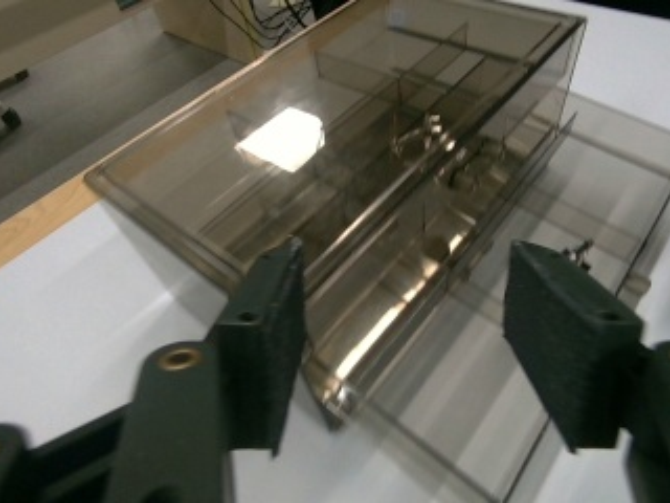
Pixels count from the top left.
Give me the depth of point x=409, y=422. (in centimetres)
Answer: I'd estimate 22.1 centimetres.
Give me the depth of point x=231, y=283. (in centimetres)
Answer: I'd estimate 15.7 centimetres.
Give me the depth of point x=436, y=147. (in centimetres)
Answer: I'd estimate 18.9 centimetres.
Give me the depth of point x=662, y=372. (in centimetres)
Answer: I'd estimate 6.0 centimetres.
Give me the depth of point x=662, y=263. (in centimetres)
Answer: I'd estimate 25.4 centimetres.
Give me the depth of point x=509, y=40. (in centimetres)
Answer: I'd estimate 26.1 centimetres.
